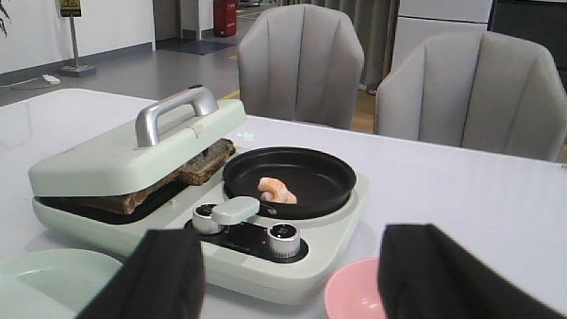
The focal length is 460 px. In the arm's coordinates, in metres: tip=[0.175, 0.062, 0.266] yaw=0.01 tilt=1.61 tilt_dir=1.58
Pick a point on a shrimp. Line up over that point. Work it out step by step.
Shrimp: pixel (274, 189)
Where the gripper would land: below the picture
Offset right in the picture ≈ -0.012 m
Offset up in the picture ≈ 0.387 m
Picture right, in the arm's axes = (cos(yaw), sin(yaw)) = (cos(0.01), sin(0.01)) = (1.000, 0.010)
Picture up, in the arm's axes = (-sin(yaw), cos(yaw)) = (-0.010, 1.000)
Move = offset right × picture right + offset up × picture up = -0.012 × (1.000, 0.010) + 0.387 × (-0.010, 1.000) = (-0.016, 0.387) m
Goal = tip + move = (0.175, 0.062) + (-0.016, 0.387) = (0.159, 0.449) m
Length of the move = √((-0.016)² + 0.387²) = 0.387 m
Already lined up (within 0.02 m)? 0.387 ≥ 0.02, so no
